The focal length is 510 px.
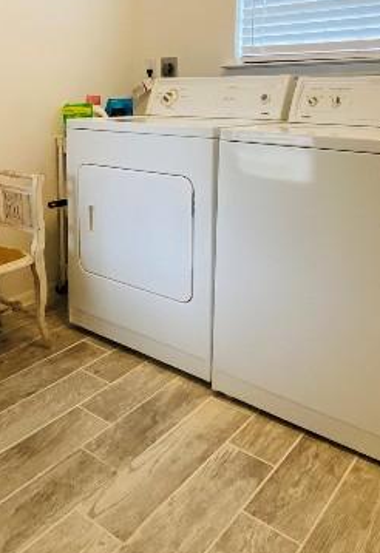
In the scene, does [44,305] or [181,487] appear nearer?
[181,487]

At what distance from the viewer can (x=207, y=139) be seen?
1633mm

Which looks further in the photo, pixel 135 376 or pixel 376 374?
pixel 135 376

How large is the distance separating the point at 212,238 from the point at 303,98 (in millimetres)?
689

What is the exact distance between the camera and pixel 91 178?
6.57 ft

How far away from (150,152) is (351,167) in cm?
72

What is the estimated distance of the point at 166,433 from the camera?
5.49 ft

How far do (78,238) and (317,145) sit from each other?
1.13 meters

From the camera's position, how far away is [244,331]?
1739mm

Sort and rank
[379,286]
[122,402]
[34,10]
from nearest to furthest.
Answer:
[379,286] → [122,402] → [34,10]

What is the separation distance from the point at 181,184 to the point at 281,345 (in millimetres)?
606

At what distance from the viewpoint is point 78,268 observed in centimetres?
220

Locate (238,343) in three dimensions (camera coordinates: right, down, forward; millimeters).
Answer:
(154, 202, 1766)

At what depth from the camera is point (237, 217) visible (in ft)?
5.37

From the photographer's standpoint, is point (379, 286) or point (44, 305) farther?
point (44, 305)

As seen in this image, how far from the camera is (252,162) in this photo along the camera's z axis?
5.10 ft

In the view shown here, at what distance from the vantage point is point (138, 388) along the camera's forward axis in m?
1.90

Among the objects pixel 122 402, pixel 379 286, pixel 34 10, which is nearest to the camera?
pixel 379 286

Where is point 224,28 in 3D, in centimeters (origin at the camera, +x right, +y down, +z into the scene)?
(17, -120, 233)

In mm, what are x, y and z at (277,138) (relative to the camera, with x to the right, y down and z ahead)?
(256, -412, 1481)

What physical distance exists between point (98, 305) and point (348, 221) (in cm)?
113

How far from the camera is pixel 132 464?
1.54 m

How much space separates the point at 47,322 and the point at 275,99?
1390mm
